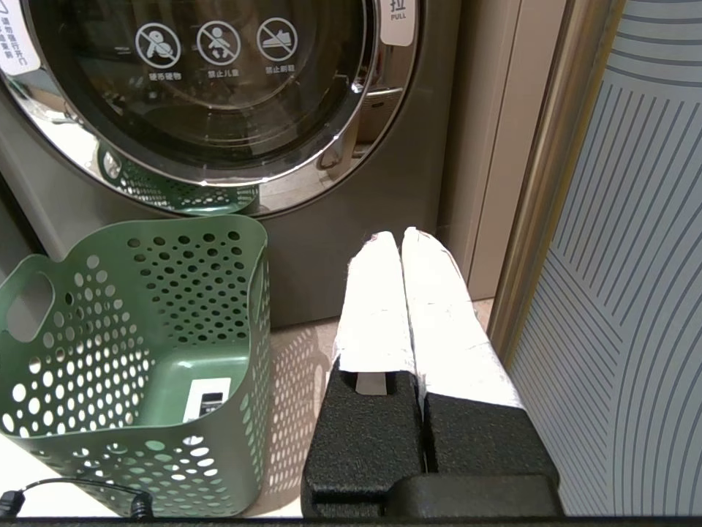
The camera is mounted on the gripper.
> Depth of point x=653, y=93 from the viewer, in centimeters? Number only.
29.7
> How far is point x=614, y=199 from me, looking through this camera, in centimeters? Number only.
33.4
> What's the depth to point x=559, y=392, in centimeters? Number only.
44.8
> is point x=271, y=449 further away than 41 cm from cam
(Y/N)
Y
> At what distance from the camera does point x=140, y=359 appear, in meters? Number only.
0.835
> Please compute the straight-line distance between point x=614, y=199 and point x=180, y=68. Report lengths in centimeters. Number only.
53.5
